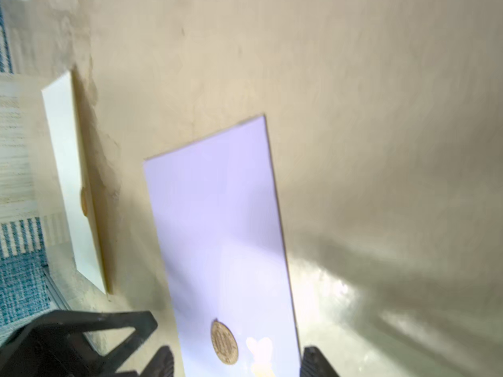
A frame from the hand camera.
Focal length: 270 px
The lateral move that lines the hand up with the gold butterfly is 1.1 cm right.
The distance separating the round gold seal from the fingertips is 7.3 cm.
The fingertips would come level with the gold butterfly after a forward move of 3.6 cm.
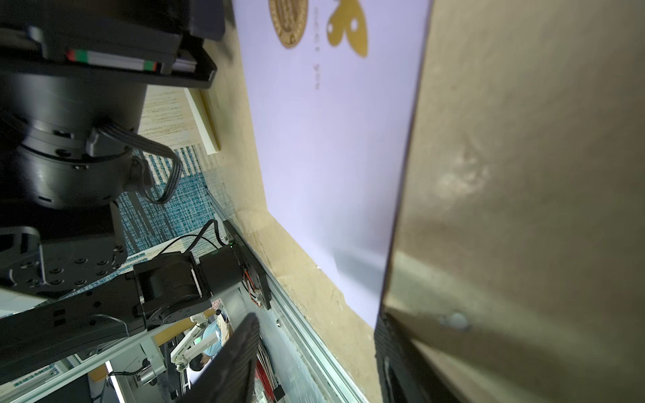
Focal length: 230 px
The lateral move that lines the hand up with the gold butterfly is 0.7 cm right.
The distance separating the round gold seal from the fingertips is 11.3 cm.
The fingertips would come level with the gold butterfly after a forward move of 1.3 cm.
